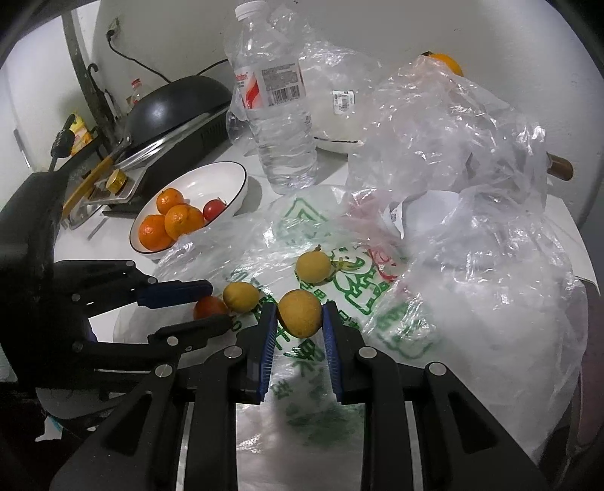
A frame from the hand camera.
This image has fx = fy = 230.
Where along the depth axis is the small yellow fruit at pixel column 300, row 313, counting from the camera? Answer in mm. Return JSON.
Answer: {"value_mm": 111}
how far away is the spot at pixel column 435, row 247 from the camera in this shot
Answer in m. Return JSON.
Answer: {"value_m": 0.134}
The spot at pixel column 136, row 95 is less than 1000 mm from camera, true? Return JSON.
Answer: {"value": true}
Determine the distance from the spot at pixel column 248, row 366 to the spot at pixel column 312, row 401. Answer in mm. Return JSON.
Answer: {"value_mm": 76}
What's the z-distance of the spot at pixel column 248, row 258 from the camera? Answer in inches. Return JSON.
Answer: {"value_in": 8.3}
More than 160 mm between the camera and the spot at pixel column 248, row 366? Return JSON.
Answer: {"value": false}
